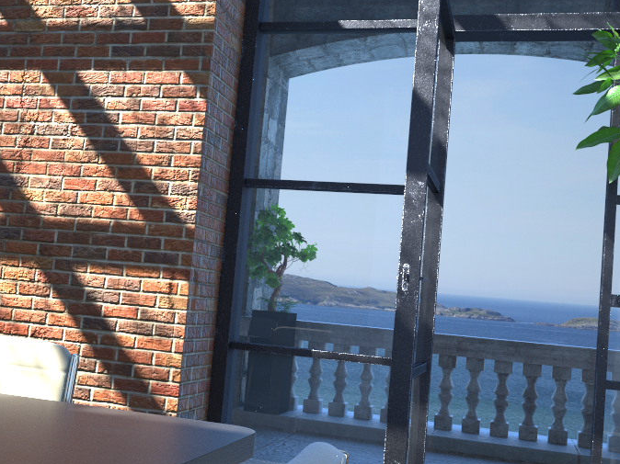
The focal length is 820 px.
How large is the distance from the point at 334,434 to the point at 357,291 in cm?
70

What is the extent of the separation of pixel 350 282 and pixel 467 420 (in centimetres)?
354

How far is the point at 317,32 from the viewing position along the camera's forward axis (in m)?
4.20

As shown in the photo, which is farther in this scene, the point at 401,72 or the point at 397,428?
the point at 401,72

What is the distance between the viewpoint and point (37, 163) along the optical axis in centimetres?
396

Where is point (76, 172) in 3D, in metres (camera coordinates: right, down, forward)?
(-1.13, -0.29, 3.90)

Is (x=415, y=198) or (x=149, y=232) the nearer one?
(x=415, y=198)

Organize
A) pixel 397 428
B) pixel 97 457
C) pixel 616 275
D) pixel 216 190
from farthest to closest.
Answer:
pixel 216 190 → pixel 616 275 → pixel 397 428 → pixel 97 457

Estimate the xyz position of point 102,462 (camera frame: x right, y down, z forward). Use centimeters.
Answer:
(-33, 37, 129)

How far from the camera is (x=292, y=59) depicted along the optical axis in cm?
421

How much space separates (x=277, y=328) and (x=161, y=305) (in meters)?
0.64

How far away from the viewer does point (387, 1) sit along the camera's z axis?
13.5 feet

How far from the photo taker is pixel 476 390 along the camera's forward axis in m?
7.09

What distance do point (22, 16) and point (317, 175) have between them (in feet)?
5.56

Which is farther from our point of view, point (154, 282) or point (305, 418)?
point (305, 418)

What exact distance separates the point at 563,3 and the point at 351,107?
43.4 inches

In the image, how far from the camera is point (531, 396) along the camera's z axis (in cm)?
697

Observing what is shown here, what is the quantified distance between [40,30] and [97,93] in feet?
1.55

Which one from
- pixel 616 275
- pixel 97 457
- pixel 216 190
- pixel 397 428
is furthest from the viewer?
pixel 216 190

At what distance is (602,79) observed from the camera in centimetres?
366

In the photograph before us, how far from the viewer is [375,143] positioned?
4062mm

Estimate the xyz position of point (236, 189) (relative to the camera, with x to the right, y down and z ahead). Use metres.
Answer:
(-0.37, -0.21, 4.12)

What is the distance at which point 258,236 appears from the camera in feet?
13.6
